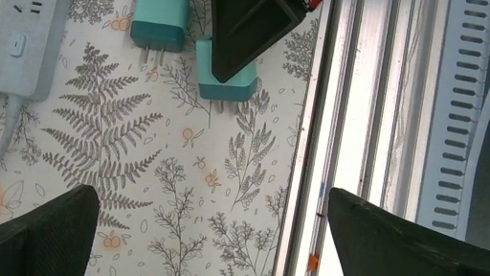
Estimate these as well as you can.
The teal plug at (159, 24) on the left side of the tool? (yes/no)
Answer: Yes.
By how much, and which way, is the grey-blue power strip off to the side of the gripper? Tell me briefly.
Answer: That's 14.1 cm left.
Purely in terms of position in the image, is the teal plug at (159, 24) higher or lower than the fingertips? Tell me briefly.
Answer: The teal plug at (159, 24) is higher in the image.
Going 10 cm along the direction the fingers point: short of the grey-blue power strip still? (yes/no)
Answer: Yes.
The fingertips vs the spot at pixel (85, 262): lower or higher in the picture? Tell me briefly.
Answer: The fingertips are higher in the picture.
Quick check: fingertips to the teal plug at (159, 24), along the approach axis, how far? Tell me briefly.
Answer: Approximately 17.9 cm.
